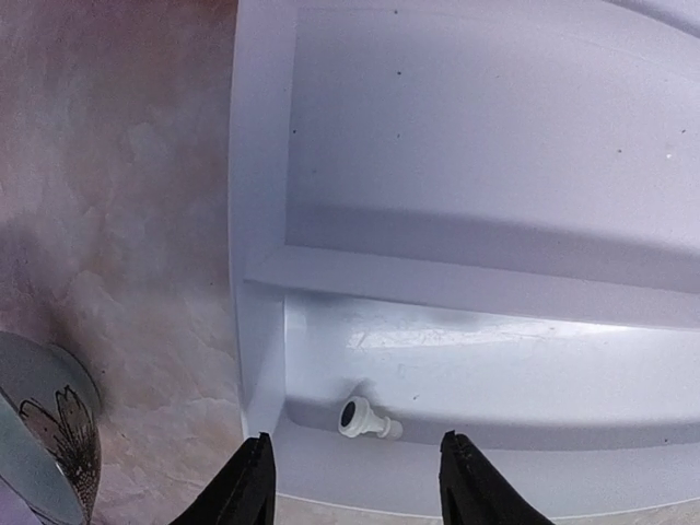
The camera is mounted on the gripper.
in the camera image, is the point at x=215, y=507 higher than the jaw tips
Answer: No.
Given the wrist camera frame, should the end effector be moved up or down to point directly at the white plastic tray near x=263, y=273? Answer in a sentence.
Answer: In my own camera frame, to point at the white plastic tray I have to go up.
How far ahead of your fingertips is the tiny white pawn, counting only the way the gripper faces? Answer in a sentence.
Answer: The gripper's remaining advance to be level with the tiny white pawn is 3.4 centimeters.
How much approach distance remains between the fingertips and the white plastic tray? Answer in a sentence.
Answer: To be level with the white plastic tray, the gripper must still advance 3.8 centimeters.
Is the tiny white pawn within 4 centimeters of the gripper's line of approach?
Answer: yes
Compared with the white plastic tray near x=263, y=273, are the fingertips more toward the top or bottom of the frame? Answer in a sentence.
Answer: The fingertips are closer to the bottom edge than the white plastic tray near x=263, y=273.
